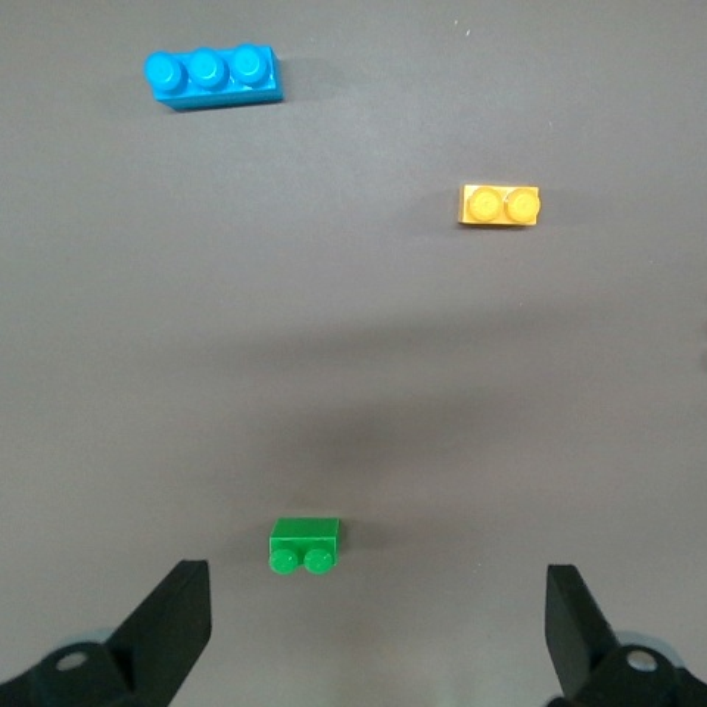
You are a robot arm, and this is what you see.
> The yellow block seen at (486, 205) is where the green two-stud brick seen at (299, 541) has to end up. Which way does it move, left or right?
right
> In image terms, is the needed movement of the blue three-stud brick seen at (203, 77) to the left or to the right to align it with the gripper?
right
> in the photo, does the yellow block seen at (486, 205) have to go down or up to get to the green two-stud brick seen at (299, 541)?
down
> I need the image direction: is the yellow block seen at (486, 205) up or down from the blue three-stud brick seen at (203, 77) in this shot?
down
